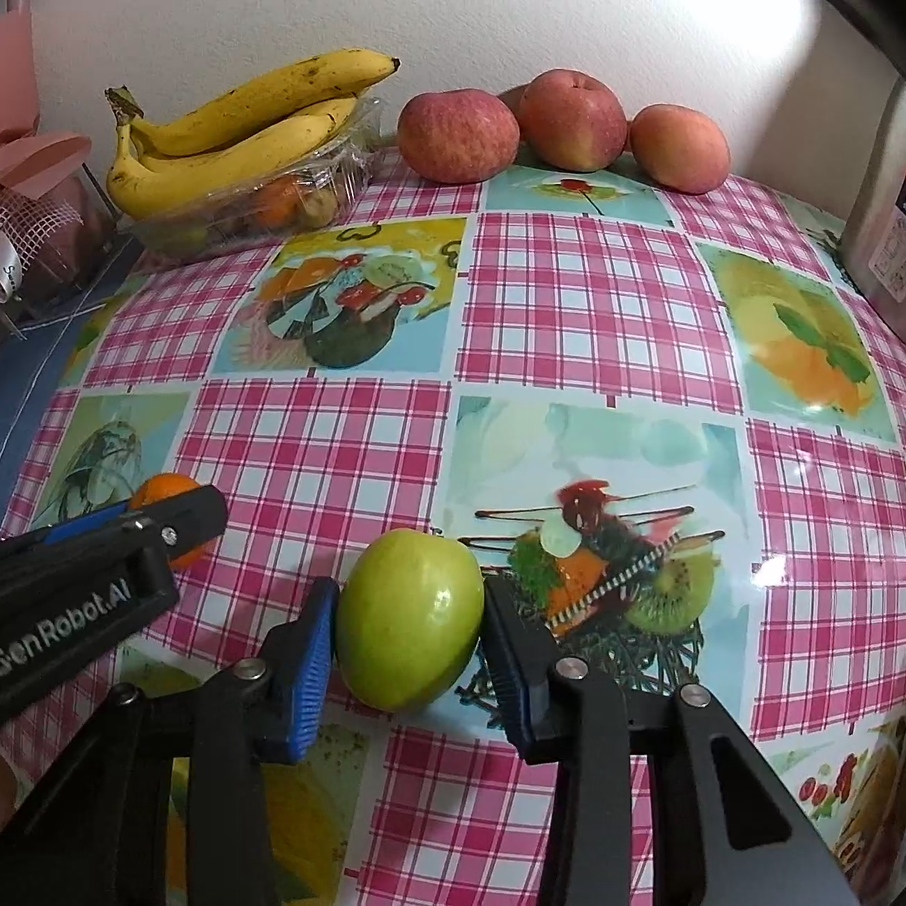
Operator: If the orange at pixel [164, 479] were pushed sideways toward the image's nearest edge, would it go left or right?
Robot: left
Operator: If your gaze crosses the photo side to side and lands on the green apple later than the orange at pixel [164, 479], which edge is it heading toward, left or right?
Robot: right
